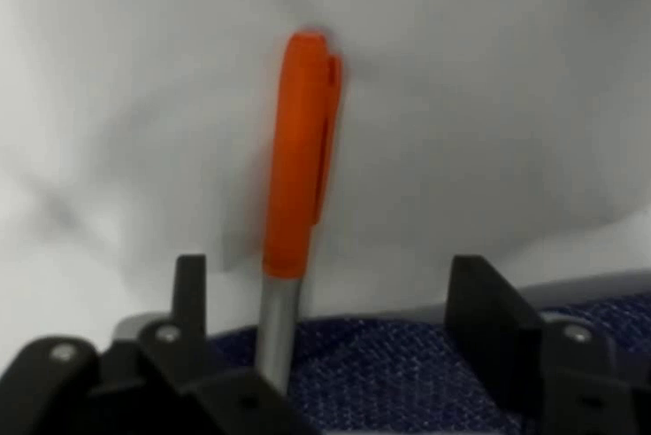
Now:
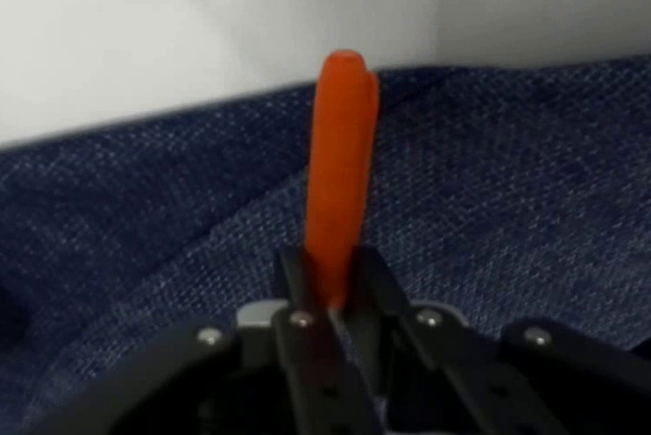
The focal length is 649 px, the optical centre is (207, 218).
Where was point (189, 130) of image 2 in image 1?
hidden
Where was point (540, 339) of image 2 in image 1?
on the gripper
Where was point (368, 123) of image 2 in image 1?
moved
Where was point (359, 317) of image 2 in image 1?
on the gripper
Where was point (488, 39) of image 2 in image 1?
[393, 294]
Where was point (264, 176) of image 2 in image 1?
out of view
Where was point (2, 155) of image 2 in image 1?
out of view
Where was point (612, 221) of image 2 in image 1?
out of view
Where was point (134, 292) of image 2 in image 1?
out of view
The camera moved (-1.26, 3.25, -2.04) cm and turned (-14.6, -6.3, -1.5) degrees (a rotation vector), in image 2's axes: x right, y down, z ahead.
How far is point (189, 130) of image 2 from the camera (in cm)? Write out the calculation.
In image 1: hidden, so can't triangulate
Depth ≈ 22.1 cm
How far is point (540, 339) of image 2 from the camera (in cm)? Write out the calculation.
In image 1: it moves with the camera, so can't triangulate
Depth ≈ 11.8 cm
